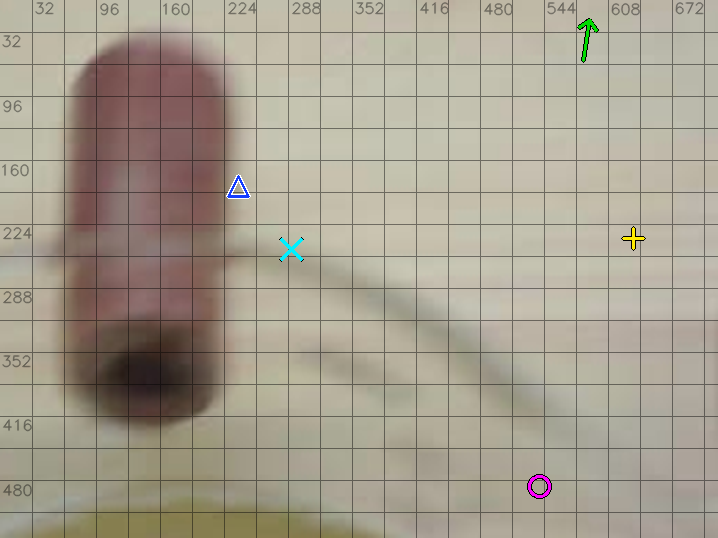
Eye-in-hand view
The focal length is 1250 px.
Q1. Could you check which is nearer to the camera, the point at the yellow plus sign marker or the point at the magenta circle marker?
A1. The point at the magenta circle marker

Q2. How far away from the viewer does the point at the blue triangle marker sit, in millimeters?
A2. 200 millimetres

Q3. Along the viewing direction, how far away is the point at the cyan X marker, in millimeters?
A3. 188 millimetres

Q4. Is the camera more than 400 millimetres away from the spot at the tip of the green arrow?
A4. No

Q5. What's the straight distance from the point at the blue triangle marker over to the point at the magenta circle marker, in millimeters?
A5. 73 millimetres

